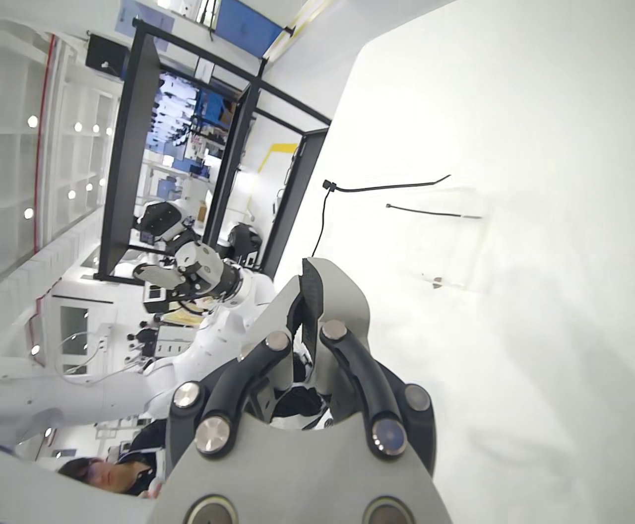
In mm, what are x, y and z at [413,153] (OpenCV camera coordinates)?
(145, -151, 328)

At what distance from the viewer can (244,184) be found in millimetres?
3673

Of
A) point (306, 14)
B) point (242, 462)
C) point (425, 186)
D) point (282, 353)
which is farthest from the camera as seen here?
point (306, 14)

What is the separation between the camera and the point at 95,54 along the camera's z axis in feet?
8.87

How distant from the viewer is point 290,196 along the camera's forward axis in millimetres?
1110

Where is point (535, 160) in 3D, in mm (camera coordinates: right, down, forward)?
(207, -93, 202)

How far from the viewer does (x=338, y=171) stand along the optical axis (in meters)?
0.49

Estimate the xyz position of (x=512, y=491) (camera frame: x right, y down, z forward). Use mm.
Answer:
(167, 189, 173)

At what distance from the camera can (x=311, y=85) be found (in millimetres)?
2435

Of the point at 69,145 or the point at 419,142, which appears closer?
the point at 419,142

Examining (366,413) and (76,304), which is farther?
(76,304)

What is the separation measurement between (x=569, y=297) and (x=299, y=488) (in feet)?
0.78

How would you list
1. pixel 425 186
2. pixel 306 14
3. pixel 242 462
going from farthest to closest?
1. pixel 306 14
2. pixel 425 186
3. pixel 242 462

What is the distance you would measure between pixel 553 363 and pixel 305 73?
3356mm

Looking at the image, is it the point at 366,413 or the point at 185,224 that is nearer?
the point at 366,413

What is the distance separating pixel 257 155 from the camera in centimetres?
351.0

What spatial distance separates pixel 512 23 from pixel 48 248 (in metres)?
5.33

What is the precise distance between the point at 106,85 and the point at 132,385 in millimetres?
5668

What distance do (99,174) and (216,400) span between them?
625.9cm

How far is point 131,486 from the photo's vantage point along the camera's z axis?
0.90 meters

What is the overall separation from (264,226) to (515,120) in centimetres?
260.3

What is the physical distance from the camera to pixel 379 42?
0.45 meters

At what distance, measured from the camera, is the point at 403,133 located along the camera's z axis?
351 mm
